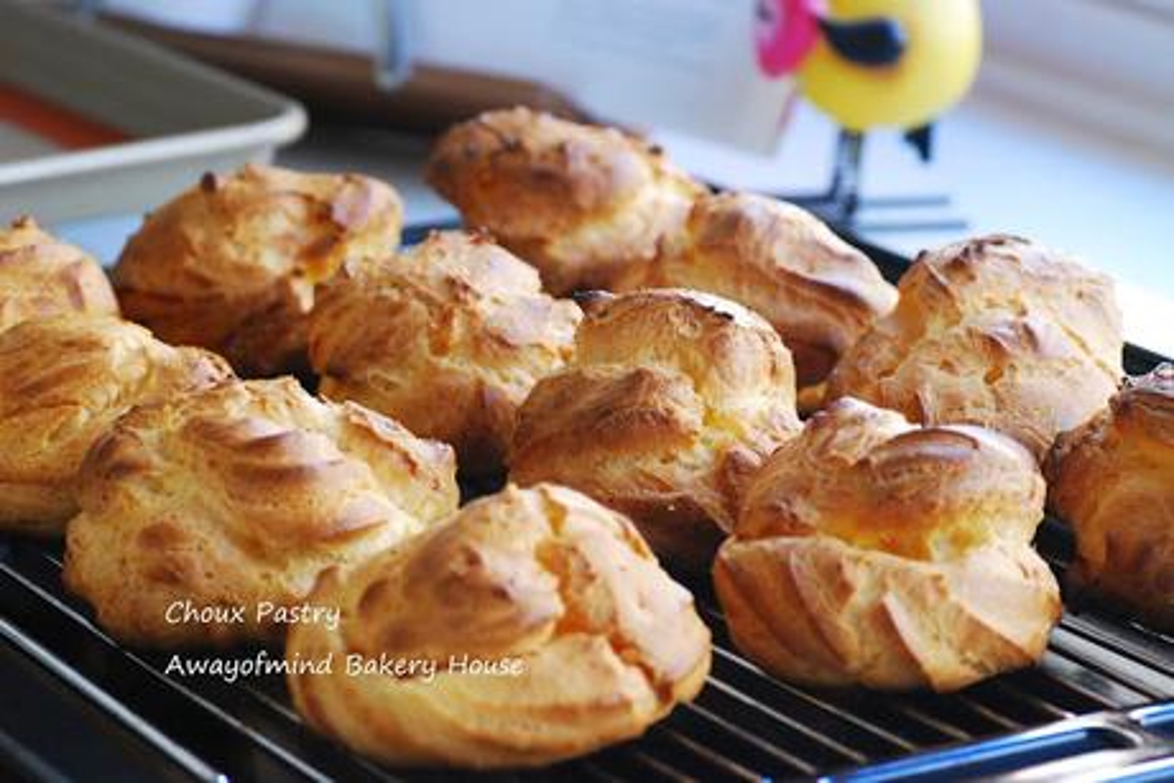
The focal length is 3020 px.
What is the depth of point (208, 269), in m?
0.631
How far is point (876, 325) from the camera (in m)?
0.598
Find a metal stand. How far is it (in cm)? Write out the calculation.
Location: (853, 202)
Endpoints: (784, 197), (963, 228)
Size in pixels = sqrt((963 - 784)**2 + (228 - 197)**2) = 182 px
Physical size ~ 4.9 cm
Depth = focal length * physical size / size in pixels = 3020 * 4.9 / 182 = 81.3 cm
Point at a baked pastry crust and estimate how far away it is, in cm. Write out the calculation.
Location: (516, 618)
Endpoints: (292, 674), (690, 608)
Size in pixels = sqrt((690 - 292)**2 + (674 - 608)**2) = 403 px
Physical size ~ 6.7 cm
Depth = focal length * physical size / size in pixels = 3020 * 6.7 / 403 = 50.2 cm
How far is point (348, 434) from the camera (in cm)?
54.8
